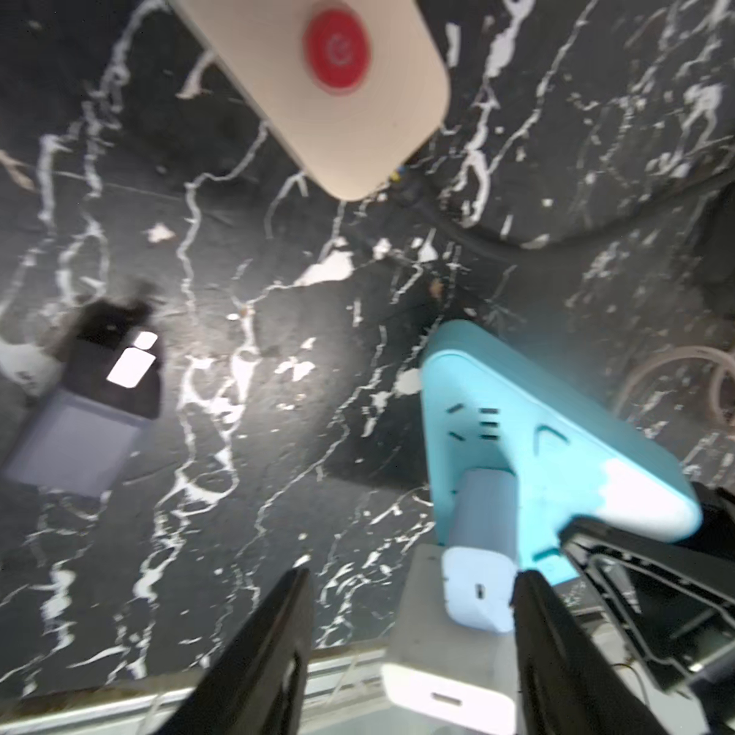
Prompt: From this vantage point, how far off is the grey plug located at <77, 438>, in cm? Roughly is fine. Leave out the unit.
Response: 12

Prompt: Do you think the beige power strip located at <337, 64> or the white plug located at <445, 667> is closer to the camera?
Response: beige power strip

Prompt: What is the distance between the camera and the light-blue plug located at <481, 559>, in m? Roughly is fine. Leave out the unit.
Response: 0.15

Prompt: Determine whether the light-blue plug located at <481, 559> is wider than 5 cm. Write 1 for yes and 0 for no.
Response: 0

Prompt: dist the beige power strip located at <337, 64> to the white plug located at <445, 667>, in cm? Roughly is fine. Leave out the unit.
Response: 19

